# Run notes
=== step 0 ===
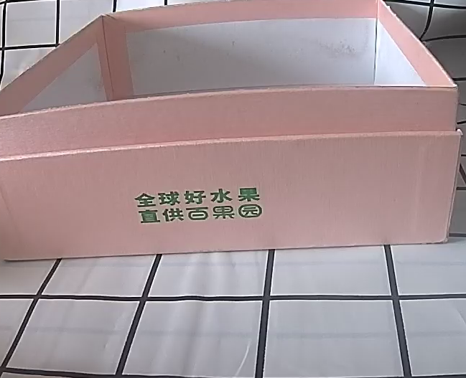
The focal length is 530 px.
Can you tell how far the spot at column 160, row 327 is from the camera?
It's roughly 18.7 cm from the lens.
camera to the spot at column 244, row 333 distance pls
Roughly 18.0 cm from the viewpoint.
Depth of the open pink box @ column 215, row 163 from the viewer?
Estimated at 19.9 cm.
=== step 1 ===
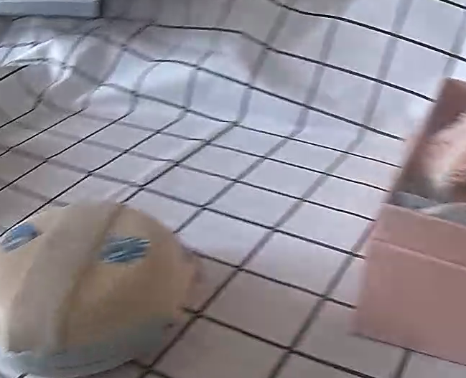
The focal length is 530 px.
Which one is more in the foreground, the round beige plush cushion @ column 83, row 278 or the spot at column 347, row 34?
Closer: the round beige plush cushion @ column 83, row 278
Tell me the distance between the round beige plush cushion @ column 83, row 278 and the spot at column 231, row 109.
Around 25.2 cm, point to point.
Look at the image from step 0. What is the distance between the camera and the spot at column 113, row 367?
I'd estimate 17.3 cm.
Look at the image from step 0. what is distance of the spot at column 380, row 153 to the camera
It's about 19.2 cm away.
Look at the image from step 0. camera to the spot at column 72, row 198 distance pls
Roughly 21.0 cm.
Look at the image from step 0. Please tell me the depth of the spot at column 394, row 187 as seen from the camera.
It's roughly 19.8 cm from the lens.
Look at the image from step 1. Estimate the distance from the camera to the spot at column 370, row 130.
It's 40.9 cm away.
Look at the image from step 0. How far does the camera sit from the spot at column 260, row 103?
It's about 18.7 cm away.
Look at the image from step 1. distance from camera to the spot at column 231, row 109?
It's roughly 43.2 cm from the lens.
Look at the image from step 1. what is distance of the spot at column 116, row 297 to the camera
Roughly 20.4 cm.
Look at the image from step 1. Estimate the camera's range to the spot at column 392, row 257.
Around 20.1 cm.
